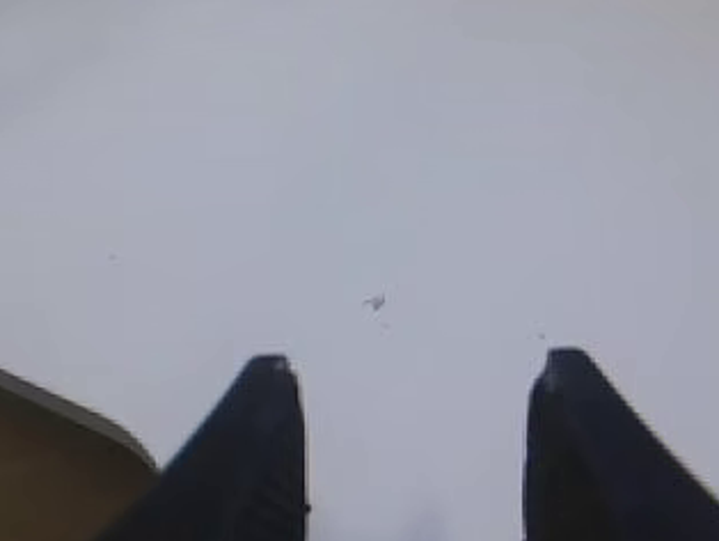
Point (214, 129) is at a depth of 426 millimetres.
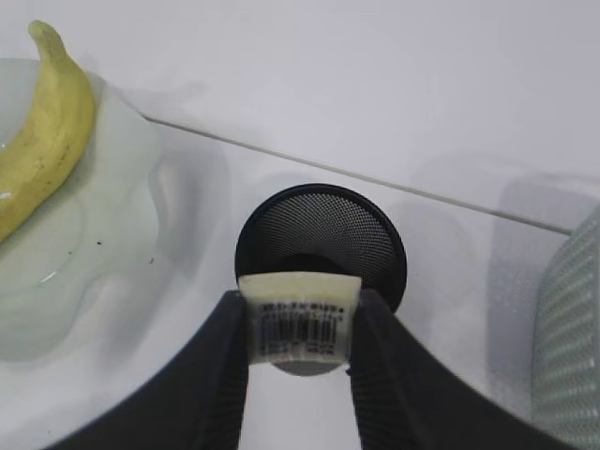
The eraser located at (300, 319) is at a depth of 114 millimetres.
